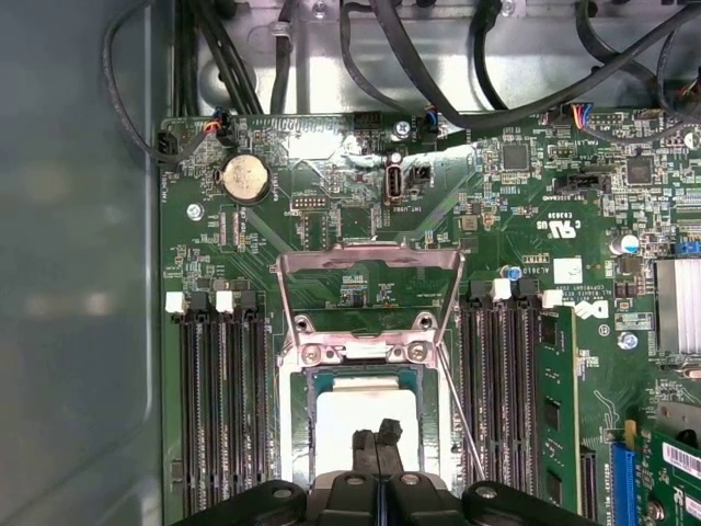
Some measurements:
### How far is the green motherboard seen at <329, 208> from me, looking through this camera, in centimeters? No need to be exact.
20 cm.

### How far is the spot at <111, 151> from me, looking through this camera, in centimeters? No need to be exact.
16 cm.

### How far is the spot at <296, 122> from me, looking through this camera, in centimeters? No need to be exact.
20 cm.

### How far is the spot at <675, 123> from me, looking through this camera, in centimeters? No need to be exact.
20 cm.

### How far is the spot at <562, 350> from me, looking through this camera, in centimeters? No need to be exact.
17 cm.

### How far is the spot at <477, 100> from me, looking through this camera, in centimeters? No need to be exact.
21 cm.

